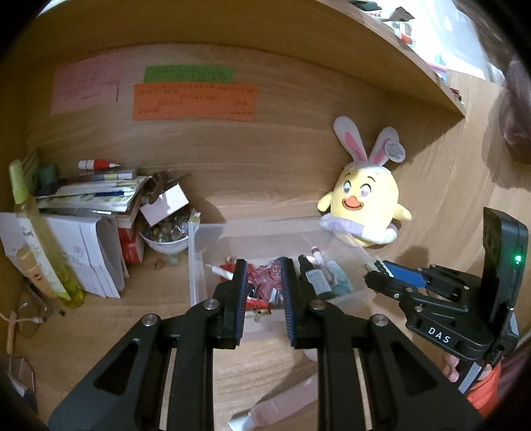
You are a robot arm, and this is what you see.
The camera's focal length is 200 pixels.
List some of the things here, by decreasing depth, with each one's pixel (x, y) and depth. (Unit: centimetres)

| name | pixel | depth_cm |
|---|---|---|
| yellow plush toy | [363, 204] | 35.9 |
| clear plastic bin | [259, 242] | 33.2 |
| white bowl | [171, 248] | 28.5 |
| small white box | [168, 202] | 27.8 |
| orange paper note | [173, 100] | 26.2 |
| green paper note | [177, 73] | 23.9 |

